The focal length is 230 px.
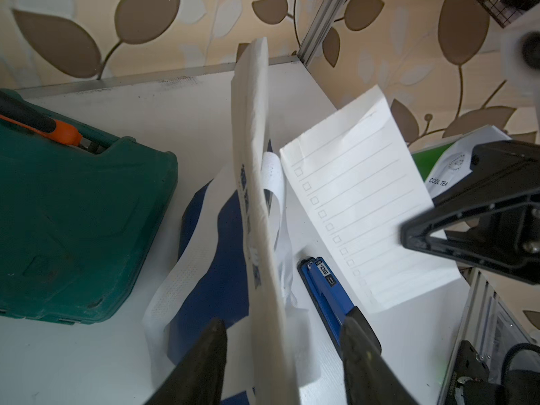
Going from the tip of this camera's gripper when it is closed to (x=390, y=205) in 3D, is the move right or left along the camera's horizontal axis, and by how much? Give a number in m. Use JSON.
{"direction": "right", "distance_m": 0.078}

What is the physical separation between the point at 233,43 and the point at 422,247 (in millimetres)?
513

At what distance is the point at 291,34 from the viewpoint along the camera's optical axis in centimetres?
57.5

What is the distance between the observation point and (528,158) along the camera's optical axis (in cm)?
13.5

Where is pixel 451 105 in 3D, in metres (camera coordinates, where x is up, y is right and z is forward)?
(0.201, 0.405, 0.477)

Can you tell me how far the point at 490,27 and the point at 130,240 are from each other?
2.180 feet

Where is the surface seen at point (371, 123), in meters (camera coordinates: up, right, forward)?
(0.044, 0.062, 0.132)

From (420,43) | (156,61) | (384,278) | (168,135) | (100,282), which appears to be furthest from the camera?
(420,43)

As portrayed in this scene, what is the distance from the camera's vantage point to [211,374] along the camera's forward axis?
7.7 centimetres

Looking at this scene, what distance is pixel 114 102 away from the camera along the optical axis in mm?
360

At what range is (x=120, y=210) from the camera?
0.25 meters

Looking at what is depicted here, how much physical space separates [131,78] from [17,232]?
293mm

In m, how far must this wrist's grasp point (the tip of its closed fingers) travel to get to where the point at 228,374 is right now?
0.03

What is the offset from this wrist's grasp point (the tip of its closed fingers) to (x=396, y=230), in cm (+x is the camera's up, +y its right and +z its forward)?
(3.1, 8.5, 6.2)

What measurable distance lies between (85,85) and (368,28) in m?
0.59

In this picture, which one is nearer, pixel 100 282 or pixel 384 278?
pixel 384 278

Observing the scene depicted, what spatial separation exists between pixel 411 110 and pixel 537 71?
50.3 centimetres

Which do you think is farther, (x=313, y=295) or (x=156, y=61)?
(x=156, y=61)

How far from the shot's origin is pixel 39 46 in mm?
309

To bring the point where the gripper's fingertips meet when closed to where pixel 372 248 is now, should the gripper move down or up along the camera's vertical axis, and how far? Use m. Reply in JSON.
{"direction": "up", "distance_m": 0.019}

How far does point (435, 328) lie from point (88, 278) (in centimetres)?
55.8

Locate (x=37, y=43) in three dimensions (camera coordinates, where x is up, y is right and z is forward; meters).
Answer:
(0.189, -0.293, 0.305)

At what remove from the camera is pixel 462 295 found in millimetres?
494

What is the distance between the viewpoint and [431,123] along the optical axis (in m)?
0.52

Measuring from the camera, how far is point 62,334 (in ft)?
0.78

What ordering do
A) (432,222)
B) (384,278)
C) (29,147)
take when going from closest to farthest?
(432,222) → (384,278) → (29,147)

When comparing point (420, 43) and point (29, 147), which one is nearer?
point (29, 147)
